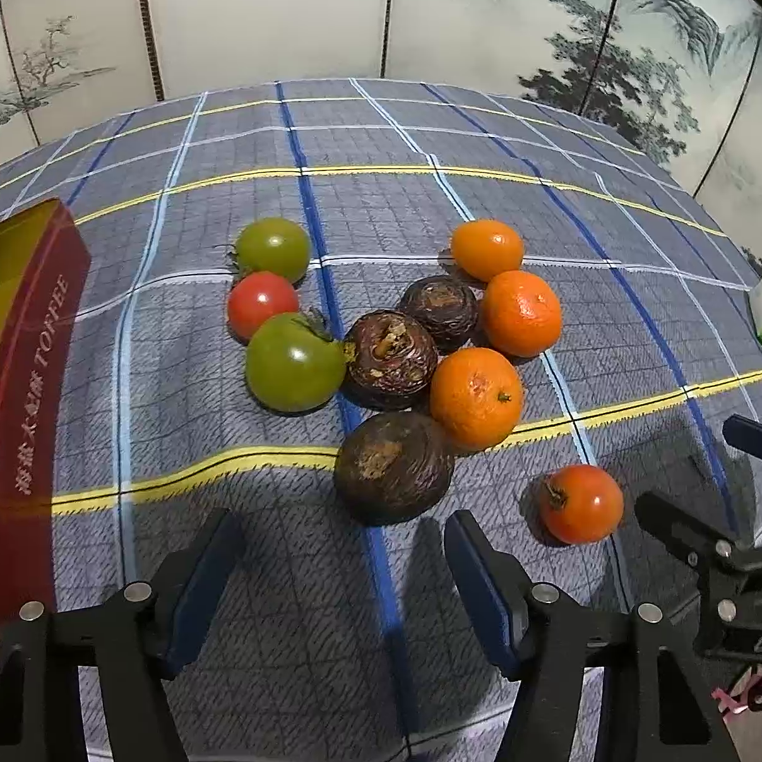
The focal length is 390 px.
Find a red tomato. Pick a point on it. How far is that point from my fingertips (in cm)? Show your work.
Where the fingertips would meet: at (338, 513), depth ~ 13.1 cm
Red tomato: at (262, 294), depth ~ 15.0 cm
Ahead = object depth - fingertip depth = 15.0 - 13.1 = 1.9 cm
Right of the fingertips ~ -3.1 cm
Down from the fingertips ~ -8.3 cm
Straight-line distance = sqrt(ahead**2 + right**2 + down**2) = sqrt(1.9**2 + (-3.1)**2 + (-8.3)**2) = 9.1 cm
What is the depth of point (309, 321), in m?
0.14
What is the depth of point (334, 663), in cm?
11.0
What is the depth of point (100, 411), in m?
0.15
